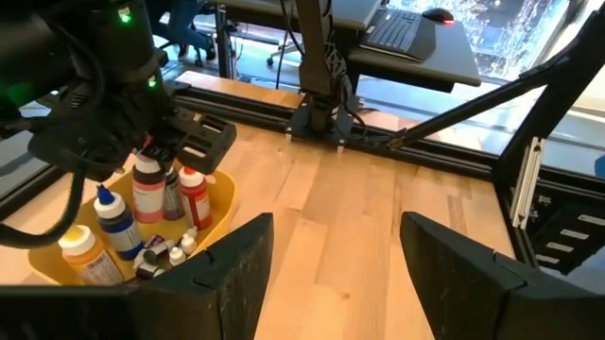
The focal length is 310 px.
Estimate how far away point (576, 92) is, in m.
0.454
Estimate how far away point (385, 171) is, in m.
0.579
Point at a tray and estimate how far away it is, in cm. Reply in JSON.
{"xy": [49, 265], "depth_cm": 31.6}
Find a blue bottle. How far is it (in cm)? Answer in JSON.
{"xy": [116, 220], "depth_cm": 34.5}
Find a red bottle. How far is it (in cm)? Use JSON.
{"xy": [194, 184], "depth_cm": 38.1}
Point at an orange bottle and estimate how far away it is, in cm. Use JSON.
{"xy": [87, 256], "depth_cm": 30.5}
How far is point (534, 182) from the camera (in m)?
0.504
